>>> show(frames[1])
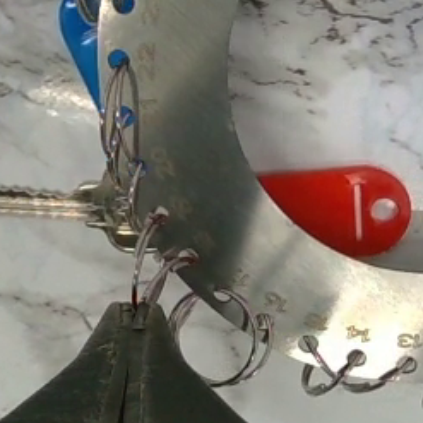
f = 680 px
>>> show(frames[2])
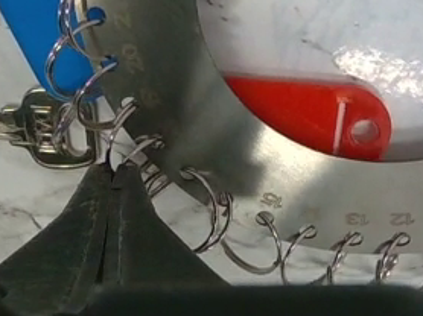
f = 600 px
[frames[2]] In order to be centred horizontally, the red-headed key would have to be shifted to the left.
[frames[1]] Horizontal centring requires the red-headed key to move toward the left.
